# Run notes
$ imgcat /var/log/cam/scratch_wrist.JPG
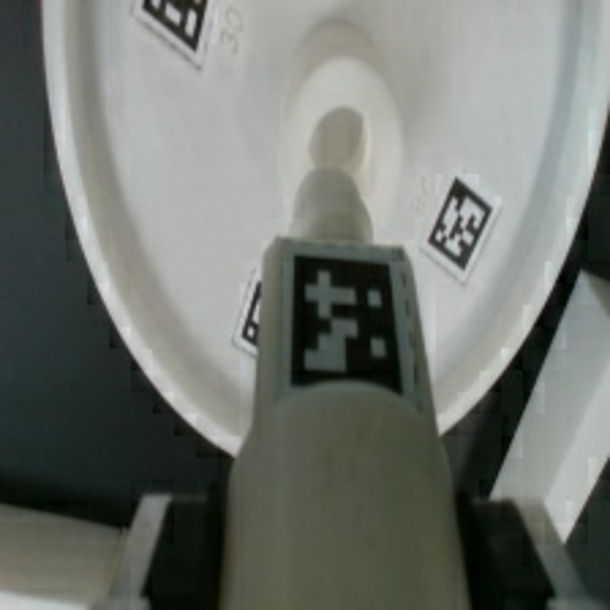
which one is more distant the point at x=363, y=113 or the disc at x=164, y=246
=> disc at x=164, y=246
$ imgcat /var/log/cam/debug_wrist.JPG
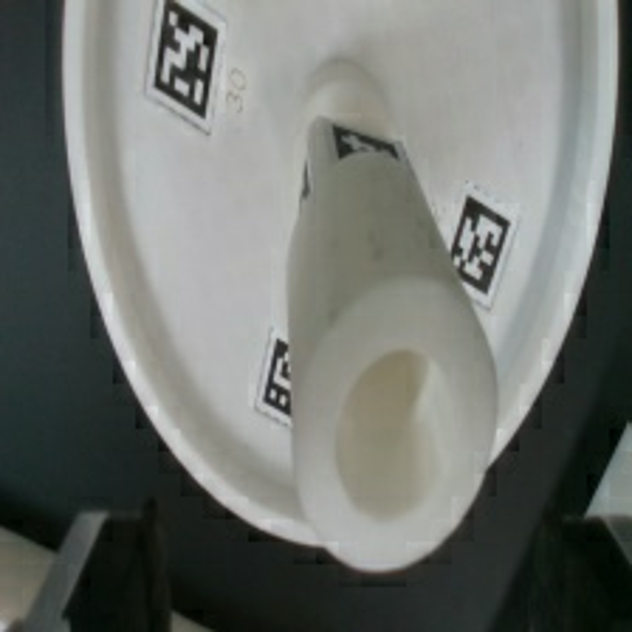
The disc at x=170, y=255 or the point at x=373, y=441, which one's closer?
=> point at x=373, y=441
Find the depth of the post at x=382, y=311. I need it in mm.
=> 84
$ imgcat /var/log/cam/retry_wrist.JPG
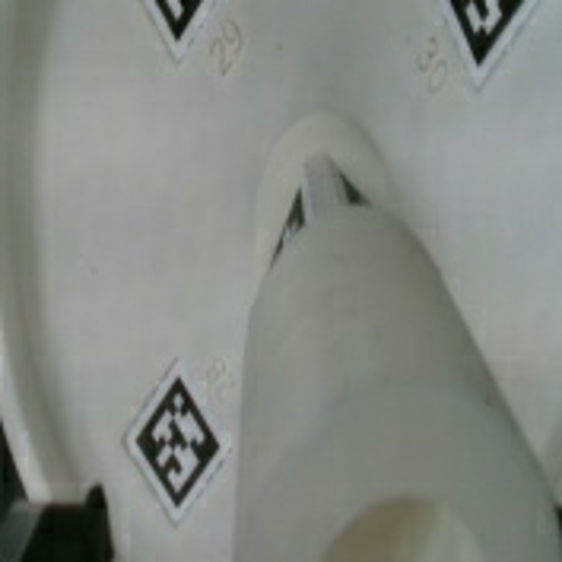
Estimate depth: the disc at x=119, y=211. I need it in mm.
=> 157
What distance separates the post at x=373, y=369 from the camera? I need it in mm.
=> 63
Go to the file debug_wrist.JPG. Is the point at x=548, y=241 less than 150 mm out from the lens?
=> no
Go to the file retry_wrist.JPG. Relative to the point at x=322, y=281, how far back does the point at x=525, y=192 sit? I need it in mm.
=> 76
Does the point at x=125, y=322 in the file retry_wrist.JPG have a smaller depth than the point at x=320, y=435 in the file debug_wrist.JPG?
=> no
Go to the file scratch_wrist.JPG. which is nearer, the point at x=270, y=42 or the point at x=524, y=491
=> point at x=270, y=42
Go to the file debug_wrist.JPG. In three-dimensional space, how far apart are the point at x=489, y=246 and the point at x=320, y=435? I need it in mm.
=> 128
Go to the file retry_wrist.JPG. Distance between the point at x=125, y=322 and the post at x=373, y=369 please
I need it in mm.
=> 118
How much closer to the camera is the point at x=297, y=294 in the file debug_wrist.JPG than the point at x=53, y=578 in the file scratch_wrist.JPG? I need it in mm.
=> 124
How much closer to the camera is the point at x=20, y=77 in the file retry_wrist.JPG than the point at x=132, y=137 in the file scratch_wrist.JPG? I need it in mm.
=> 24
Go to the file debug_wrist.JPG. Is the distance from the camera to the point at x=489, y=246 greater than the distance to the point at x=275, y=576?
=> no
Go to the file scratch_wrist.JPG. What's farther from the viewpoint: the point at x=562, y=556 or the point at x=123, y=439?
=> point at x=123, y=439
